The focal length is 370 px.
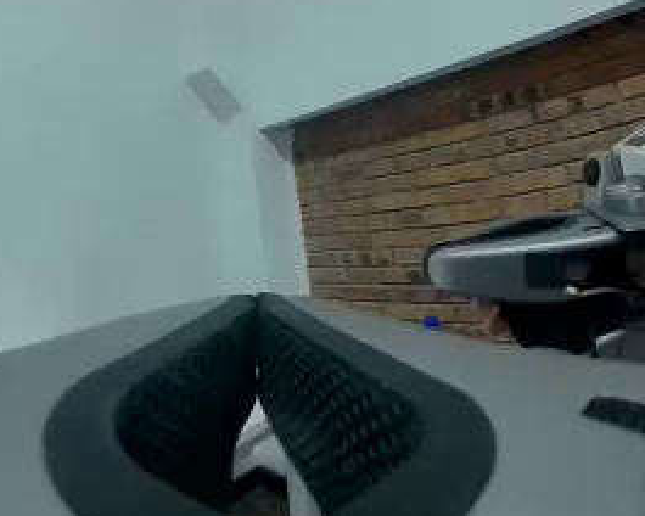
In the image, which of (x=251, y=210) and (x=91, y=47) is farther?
(x=251, y=210)

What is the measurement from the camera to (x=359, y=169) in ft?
4.48

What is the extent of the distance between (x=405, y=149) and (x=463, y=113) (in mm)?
236

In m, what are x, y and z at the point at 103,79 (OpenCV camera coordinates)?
(-0.742, -0.563, 0.992)

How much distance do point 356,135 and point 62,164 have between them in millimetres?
1035

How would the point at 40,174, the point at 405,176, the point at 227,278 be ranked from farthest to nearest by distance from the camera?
the point at 227,278 > the point at 405,176 > the point at 40,174

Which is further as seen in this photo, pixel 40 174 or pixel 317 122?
pixel 317 122

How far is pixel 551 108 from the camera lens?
3.249 ft

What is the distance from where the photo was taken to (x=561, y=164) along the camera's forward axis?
1.02m

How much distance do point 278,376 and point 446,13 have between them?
119.8 centimetres

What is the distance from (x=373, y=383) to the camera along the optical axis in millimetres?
78

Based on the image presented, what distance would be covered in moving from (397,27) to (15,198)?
1.30 m

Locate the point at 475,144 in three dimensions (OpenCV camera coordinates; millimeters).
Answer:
(503, -334, 1131)

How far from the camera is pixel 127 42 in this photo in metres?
1.05

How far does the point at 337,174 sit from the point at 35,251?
107.1 centimetres

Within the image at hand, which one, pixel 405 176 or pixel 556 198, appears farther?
pixel 405 176

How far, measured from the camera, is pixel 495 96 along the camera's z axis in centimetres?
106.1

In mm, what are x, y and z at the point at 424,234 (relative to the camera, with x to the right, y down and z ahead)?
(348, -69, 1287)

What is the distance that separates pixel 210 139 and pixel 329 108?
515 millimetres

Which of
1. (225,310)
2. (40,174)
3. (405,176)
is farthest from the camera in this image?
(405,176)

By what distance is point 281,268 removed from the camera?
1463 mm

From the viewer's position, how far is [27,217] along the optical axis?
0.85m

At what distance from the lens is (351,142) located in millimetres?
1357
